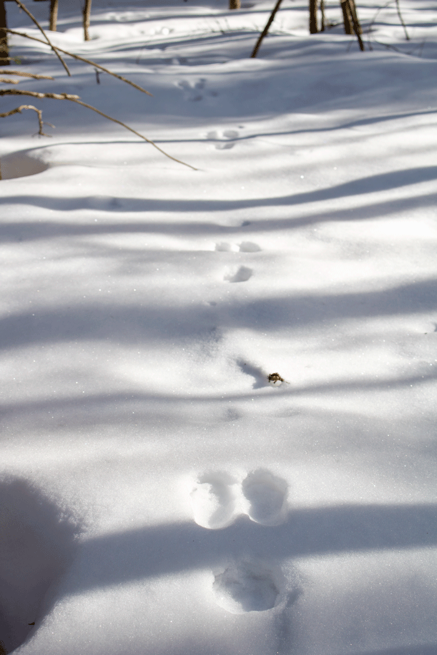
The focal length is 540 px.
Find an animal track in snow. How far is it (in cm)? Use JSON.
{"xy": [238, 498], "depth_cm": 113.0}
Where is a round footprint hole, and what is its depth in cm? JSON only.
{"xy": [246, 588], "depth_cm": 100.2}
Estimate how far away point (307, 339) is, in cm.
151.2
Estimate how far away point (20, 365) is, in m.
1.402
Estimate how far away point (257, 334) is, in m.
1.522
